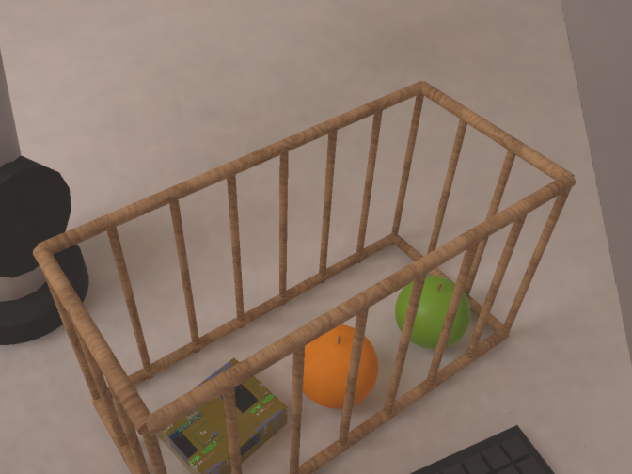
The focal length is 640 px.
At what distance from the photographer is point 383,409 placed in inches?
21.76

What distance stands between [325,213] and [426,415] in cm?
19.8

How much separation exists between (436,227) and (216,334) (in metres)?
0.236

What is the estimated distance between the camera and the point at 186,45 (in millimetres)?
995

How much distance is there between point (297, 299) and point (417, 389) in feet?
0.495

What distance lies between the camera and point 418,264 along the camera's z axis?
0.414 m

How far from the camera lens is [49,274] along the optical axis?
15.57 inches

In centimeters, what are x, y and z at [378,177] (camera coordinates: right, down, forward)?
(7.6, -7.3, 78.7)

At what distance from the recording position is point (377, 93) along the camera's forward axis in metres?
0.917

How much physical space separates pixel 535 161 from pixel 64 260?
17.40 inches

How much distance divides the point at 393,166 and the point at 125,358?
0.401 m

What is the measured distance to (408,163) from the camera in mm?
628

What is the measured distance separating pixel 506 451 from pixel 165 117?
59.3cm

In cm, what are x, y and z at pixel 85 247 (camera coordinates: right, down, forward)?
(-25.1, 1.2, 68.3)

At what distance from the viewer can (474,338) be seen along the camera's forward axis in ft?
1.879

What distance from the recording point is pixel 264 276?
2.185 ft

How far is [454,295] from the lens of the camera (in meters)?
0.485

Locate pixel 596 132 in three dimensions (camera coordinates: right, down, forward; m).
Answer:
(0.990, -0.371, 2.334)
